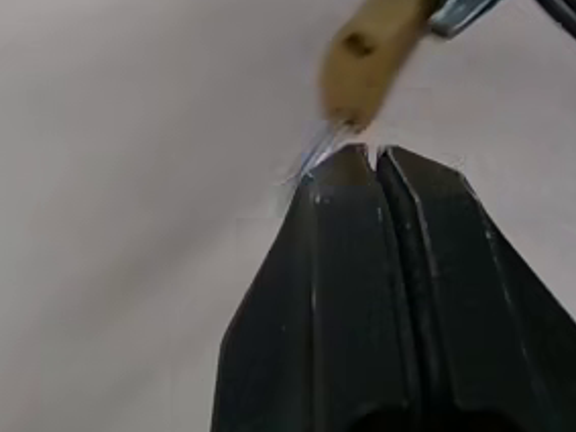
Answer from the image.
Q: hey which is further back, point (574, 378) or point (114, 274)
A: Point (114, 274).
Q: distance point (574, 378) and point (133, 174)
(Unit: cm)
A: Approximately 20 cm.
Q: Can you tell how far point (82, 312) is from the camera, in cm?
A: Approximately 22 cm.
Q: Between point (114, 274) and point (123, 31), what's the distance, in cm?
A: Approximately 11 cm.
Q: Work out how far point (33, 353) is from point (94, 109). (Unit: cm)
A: Approximately 9 cm.
